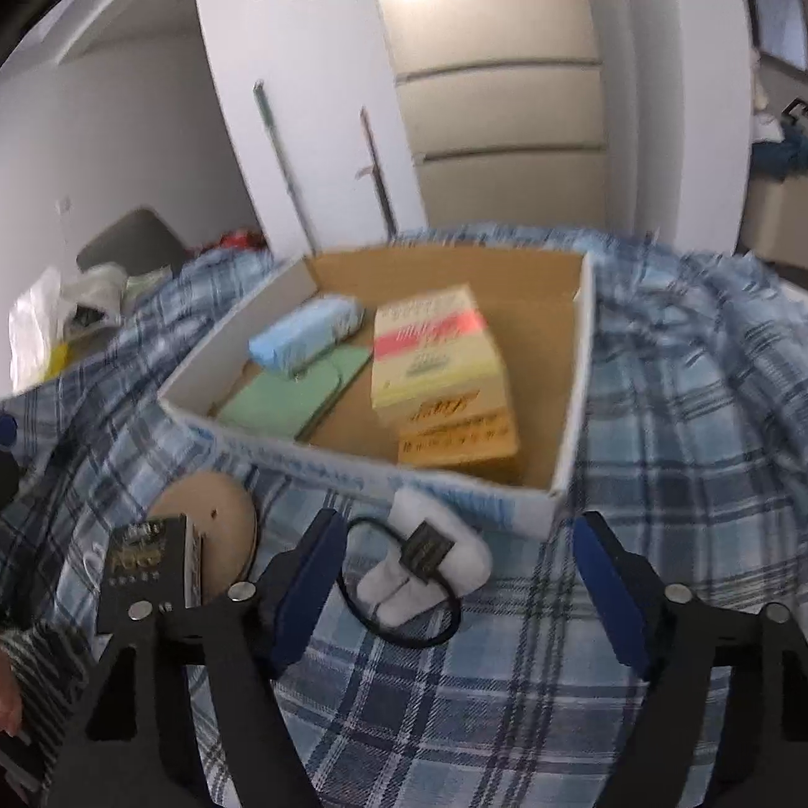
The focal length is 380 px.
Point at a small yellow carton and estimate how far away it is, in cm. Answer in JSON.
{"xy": [437, 371], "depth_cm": 15.7}
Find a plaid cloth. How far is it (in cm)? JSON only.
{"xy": [717, 461], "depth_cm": 15.6}
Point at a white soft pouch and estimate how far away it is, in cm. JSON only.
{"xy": [389, 590], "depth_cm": 12.9}
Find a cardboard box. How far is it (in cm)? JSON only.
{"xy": [534, 296], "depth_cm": 26.2}
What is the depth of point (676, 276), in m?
0.224
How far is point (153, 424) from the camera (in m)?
0.233
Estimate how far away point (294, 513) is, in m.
0.172
